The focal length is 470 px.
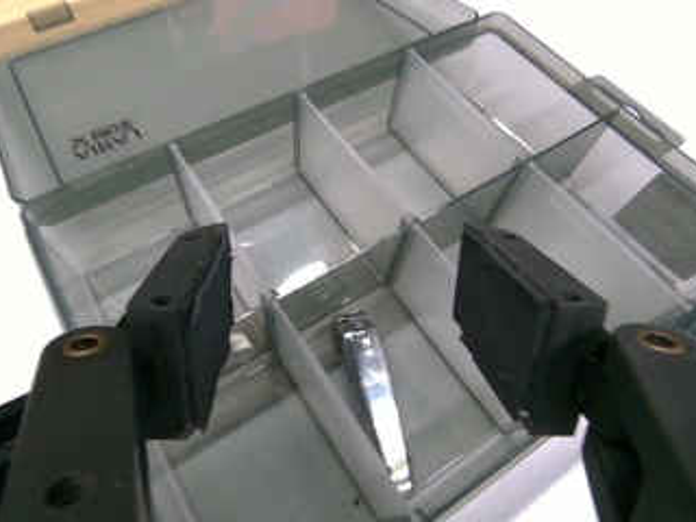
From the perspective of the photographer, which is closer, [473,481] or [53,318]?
[473,481]

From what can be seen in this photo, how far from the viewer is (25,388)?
0.479ft

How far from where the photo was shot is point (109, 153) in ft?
0.561

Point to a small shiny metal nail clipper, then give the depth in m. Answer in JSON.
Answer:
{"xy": [375, 394], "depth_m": 0.151}

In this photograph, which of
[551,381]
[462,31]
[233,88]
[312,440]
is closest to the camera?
[551,381]

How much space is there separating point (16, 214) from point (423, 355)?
166 mm

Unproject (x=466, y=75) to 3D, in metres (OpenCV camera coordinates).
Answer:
(0.053, -0.084, 0.218)

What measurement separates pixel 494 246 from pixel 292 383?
9.4cm

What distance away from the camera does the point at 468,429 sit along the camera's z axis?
0.155m

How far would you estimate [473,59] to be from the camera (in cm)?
21.1

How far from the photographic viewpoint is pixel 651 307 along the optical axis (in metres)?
0.144

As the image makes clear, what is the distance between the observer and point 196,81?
0.221m

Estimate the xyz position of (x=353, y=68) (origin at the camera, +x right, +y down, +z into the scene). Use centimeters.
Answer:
(0.2, -7.1, 17.3)

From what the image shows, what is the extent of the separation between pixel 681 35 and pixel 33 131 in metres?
0.337

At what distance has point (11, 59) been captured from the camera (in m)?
0.208

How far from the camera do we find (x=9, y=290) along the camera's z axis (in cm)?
16.2

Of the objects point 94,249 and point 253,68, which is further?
point 253,68

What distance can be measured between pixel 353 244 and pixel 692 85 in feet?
0.672
